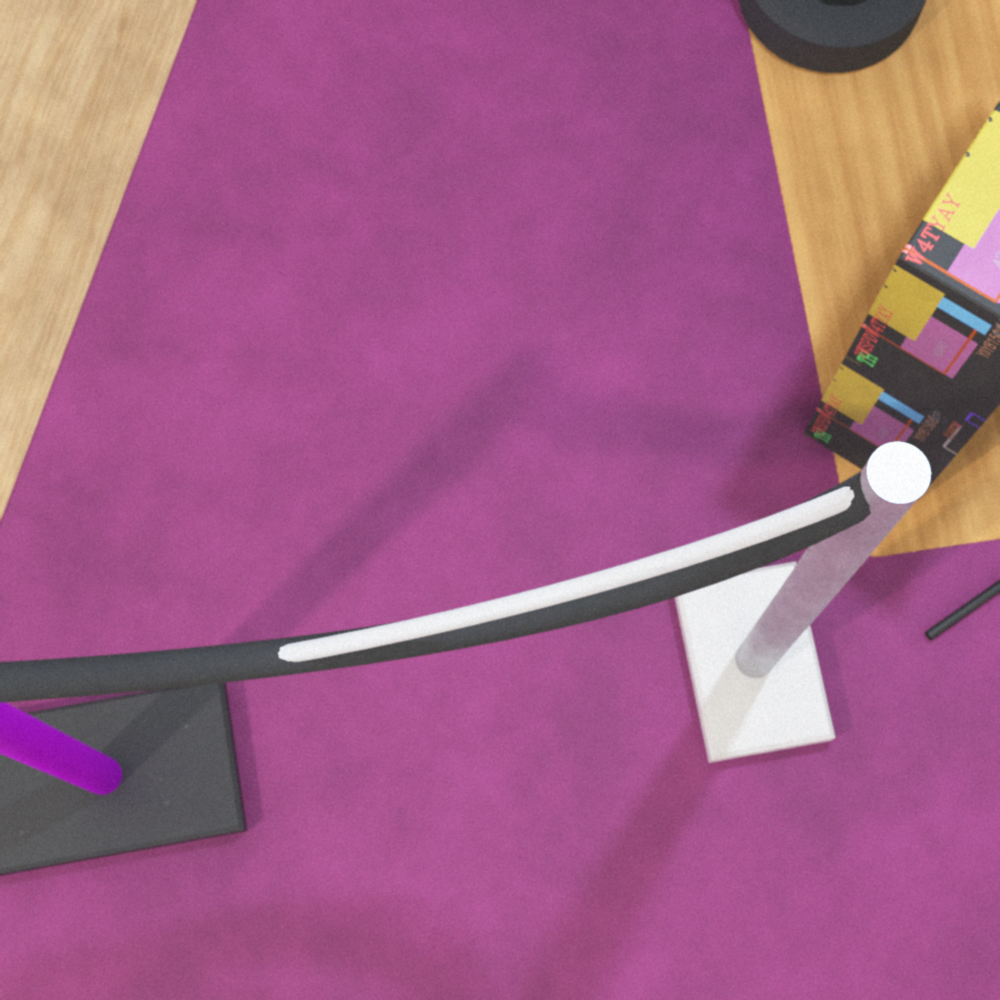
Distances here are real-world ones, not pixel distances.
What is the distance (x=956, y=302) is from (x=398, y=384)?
1.016 feet

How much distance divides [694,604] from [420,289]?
0.673ft

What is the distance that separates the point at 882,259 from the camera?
2.965 ft

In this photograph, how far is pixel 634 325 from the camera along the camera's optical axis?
89.7cm

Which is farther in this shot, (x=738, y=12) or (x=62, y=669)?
(x=738, y=12)

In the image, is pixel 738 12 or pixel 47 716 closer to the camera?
pixel 47 716

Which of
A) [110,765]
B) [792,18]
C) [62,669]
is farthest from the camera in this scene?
[792,18]

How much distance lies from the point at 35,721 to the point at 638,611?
0.974ft

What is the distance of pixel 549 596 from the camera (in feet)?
1.990

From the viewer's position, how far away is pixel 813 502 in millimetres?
553

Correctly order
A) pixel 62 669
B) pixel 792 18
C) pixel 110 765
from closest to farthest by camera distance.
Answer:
pixel 62 669, pixel 110 765, pixel 792 18

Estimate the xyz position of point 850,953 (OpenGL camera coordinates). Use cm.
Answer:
(15.6, -20.2, -82.4)

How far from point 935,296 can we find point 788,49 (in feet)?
0.933

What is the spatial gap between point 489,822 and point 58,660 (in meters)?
0.296

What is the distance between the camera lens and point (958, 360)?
0.709 m

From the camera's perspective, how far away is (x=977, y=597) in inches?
33.75

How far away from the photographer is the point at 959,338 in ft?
2.268

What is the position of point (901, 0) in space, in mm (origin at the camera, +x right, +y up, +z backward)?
(195, 243, -900)

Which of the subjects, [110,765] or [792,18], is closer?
[110,765]

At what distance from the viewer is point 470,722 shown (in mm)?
850

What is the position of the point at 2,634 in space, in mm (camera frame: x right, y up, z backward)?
(-232, -63, -862)

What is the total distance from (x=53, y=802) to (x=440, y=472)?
233mm

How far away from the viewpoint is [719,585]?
85.0 centimetres
